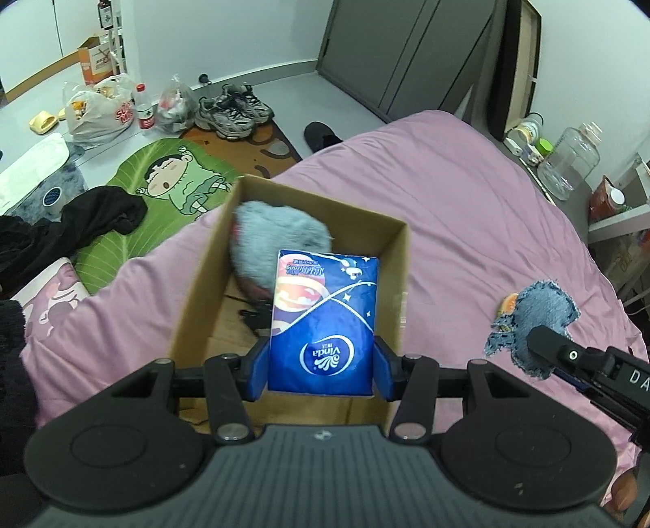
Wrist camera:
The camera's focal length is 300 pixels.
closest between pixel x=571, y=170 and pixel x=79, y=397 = Pixel x=79, y=397.
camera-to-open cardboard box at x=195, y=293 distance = 0.19 meters.
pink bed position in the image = x=467, y=211
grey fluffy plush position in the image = x=276, y=240
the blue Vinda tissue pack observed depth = 0.13 meters.
